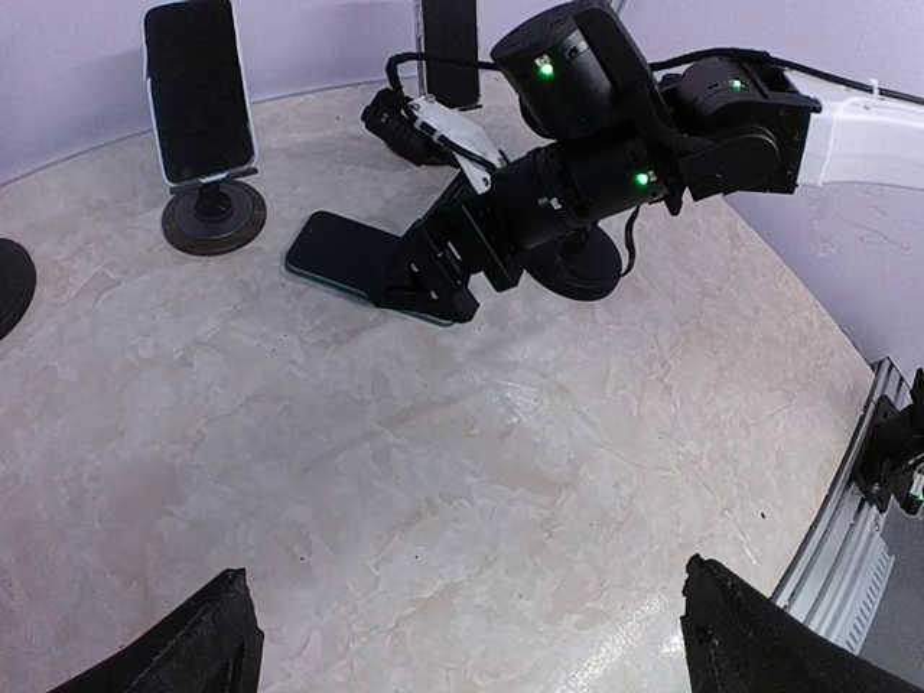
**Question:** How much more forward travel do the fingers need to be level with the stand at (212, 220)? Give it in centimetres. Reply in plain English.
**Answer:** Moving straight along its axis, the tool tip reaches the level of the stand at (212, 220) after 32.8 cm.

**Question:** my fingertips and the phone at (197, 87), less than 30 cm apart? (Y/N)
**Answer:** N

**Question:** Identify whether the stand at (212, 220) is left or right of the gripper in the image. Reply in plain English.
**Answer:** The stand at (212, 220) lies to the gripper's left.

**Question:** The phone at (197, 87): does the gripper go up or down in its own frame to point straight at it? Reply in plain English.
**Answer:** For pointing at the phone at (197, 87), the required vertical shift in the gripper frame is up.

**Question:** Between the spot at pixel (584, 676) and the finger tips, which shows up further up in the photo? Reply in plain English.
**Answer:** The finger tips are further up in the photo.

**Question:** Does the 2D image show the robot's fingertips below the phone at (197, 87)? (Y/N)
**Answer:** Y.

